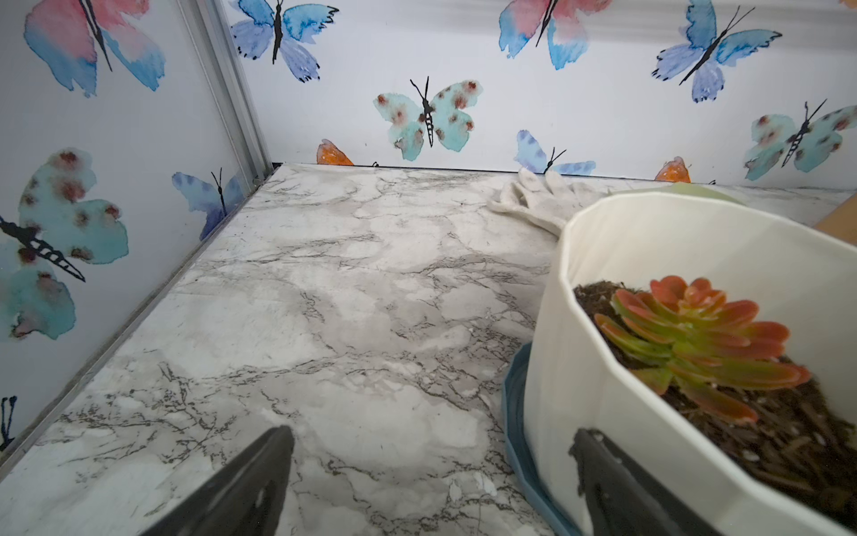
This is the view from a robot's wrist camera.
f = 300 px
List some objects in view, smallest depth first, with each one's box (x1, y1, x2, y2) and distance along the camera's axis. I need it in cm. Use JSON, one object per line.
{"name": "green and red succulent", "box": [595, 276, 812, 424], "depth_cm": 11.5}
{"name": "white plant pot", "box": [524, 193, 857, 536], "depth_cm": 14.6}
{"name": "blue plastic saucer", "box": [503, 343, 582, 536], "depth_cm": 17.3}
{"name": "white fabric glove", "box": [487, 168, 607, 237], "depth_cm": 36.0}

